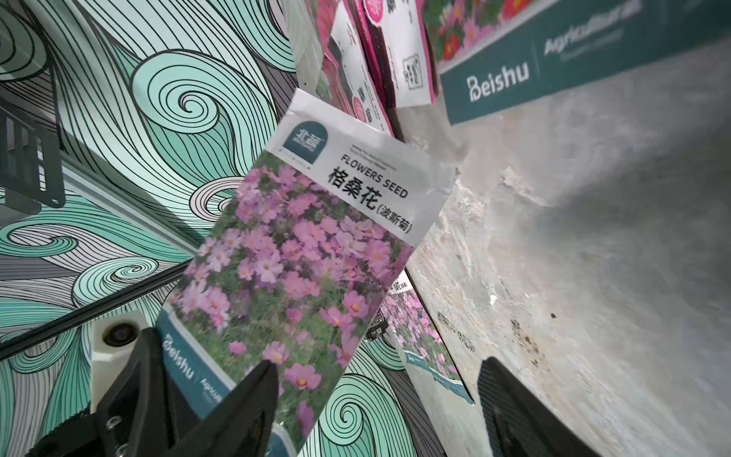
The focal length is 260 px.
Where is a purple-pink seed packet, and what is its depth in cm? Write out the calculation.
Pixel: (301, 244)
Edges: (228, 384), (377, 131)
Size in pixels = √((377 - 228)² + (384 - 131)²) = 294 px
Actual size ≈ 14.5 cm
Distance = focal length × actual size / size in pixels = 260 × 14.5 / 294 = 12.8 cm
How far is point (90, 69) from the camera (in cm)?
34.6
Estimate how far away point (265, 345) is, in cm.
13.1
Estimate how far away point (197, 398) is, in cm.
13.5
